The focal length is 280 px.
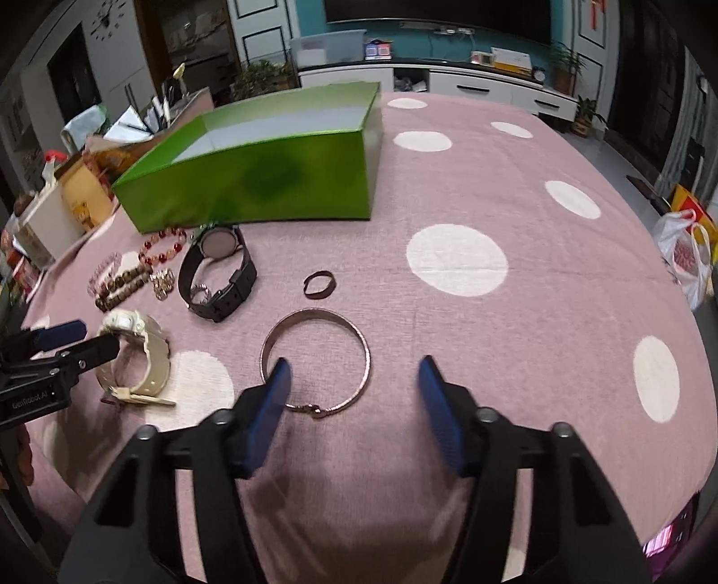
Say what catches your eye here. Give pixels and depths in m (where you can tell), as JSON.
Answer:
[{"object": "thin metal bangle", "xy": [313, 359]}, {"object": "pink polka-dot tablecloth", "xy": [493, 337], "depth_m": 0.143}]

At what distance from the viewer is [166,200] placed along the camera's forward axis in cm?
21.0

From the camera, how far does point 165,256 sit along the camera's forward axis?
21.4cm

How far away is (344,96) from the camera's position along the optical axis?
0.294 meters

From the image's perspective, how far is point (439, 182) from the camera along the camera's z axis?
0.790 feet

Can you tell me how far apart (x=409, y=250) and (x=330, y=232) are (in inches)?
2.46

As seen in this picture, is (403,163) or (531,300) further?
(403,163)

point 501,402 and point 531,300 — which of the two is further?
point 531,300

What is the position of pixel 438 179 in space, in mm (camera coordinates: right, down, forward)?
(81, -109, 244)

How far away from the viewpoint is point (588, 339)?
5.13 inches

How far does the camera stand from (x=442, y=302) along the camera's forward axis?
0.161 meters

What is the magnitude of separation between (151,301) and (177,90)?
552 millimetres

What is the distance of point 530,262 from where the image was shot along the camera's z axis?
0.173 metres

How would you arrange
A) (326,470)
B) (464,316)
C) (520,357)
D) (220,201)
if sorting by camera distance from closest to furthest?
(326,470), (520,357), (464,316), (220,201)

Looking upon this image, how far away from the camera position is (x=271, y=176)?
0.186m

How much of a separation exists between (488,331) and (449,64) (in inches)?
76.01

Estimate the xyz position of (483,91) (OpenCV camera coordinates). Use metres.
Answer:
(0.866, -1.341, 1.344)

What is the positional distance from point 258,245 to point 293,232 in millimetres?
30
